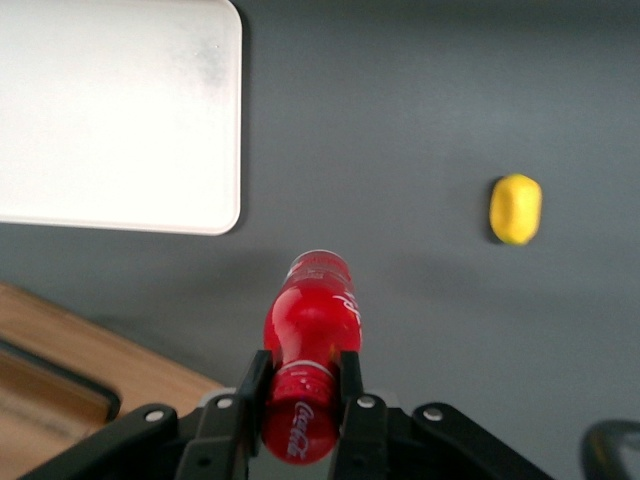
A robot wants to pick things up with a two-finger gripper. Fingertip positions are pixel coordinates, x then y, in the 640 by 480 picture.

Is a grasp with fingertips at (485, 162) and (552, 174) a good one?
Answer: No

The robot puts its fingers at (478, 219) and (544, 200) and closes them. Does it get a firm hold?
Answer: Yes

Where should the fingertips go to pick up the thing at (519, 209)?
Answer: [[480, 223], [544, 190]]

